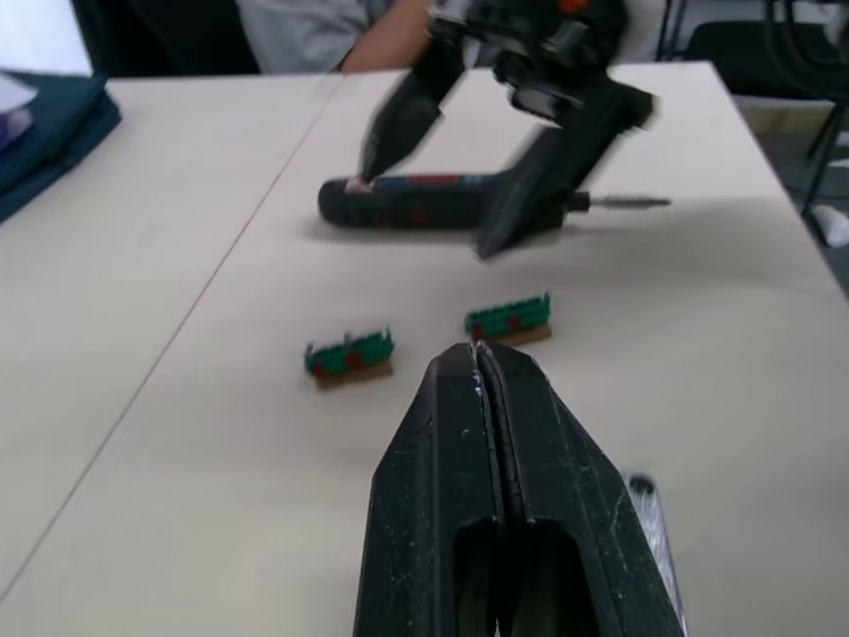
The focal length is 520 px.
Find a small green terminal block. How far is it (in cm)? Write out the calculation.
Location: (354, 358)
Edge pixels: (305, 368), (393, 348)
Size in pixels = √((393 - 305)² + (368 - 348)²) = 90 px
Real size ≈ 4.6 cm
Distance from the camera = focal length · real size / size in pixels = 520 · 4.6 / 90 = 26.6 cm
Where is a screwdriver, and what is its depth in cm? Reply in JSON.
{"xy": [417, 202], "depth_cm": 34.1}
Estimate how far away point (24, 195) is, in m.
0.43
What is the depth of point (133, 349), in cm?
30.7
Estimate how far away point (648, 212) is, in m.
0.35
